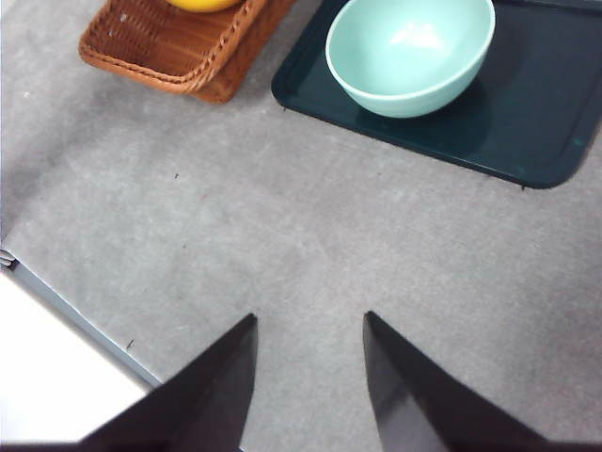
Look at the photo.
Q: To tow the dark tray located at (521, 126) toward the nearer side edge of the picture, do you pull it right? Return JSON.
A: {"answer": "yes"}
Q: Compared with panning left, does panning the camera right carry more or less chance of the wicker basket located at (170, 49) blocking the middle of the view? Return JSON.
A: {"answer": "less"}
